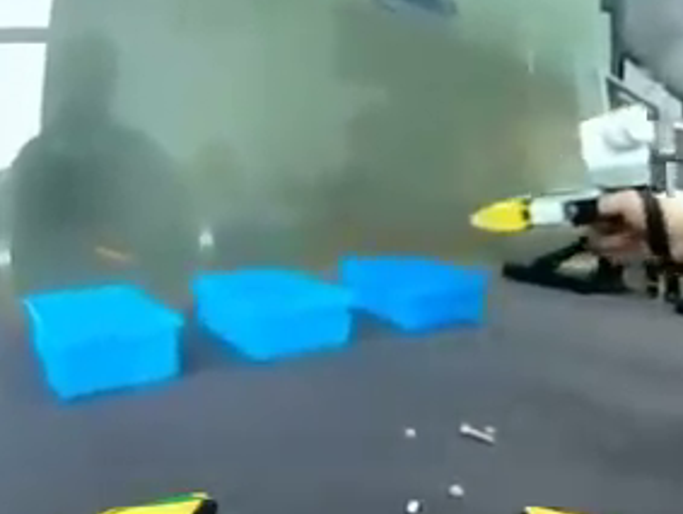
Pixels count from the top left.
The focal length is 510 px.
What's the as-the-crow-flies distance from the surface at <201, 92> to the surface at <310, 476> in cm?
They're about 56.7 cm apart.
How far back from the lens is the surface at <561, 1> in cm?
It's roughly 115.4 cm from the lens.
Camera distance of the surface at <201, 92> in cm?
Roughly 67.9 cm from the viewpoint.
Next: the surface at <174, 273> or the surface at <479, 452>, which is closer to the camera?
The closer one is the surface at <479, 452>.
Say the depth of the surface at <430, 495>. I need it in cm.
26.0 cm, roughly.
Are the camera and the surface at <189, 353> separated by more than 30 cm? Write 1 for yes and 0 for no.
1
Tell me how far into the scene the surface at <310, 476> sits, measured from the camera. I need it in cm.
27.8 cm, roughly.
